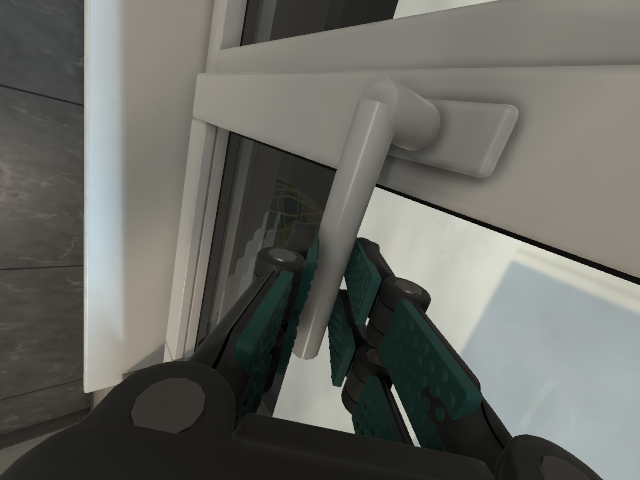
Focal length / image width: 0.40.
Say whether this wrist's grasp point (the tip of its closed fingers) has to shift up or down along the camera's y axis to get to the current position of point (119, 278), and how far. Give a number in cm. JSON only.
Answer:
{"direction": "down", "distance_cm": 4.4}

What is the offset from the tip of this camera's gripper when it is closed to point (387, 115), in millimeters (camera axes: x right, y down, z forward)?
(23, -69, -28)

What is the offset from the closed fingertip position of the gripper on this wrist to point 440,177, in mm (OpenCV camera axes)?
(56, -54, 3)

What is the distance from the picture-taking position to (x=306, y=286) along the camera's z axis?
0.310ft

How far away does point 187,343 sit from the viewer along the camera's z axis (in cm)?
50.9

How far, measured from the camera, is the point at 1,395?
1470 mm

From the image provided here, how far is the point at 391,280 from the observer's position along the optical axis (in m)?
0.092

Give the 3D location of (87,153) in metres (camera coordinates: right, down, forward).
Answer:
(-0.333, -0.124, 0.390)

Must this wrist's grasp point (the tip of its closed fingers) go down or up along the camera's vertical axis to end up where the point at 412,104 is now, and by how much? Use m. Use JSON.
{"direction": "up", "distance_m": 0.075}

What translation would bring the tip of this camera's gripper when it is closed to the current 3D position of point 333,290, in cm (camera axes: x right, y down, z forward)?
(0.4, -0.1, -0.2)

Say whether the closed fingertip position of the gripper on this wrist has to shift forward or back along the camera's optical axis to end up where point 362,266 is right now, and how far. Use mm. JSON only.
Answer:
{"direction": "back", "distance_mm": 19}

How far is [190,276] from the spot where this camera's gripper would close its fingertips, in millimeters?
397

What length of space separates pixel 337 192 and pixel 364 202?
0.012 meters

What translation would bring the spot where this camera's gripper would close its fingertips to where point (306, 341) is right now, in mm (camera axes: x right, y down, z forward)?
(-9, 26, 7)

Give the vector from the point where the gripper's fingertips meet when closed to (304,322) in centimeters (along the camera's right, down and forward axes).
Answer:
(-0.9, 1.6, 0.5)

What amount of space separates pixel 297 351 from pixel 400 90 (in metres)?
0.124

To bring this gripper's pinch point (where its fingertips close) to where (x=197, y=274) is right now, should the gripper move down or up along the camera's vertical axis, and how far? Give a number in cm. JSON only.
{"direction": "down", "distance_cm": 3.4}

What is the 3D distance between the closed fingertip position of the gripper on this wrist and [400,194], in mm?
98

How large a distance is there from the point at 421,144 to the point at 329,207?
1.97 inches

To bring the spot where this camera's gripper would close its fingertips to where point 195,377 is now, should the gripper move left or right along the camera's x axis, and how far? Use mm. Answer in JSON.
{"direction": "left", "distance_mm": 19}
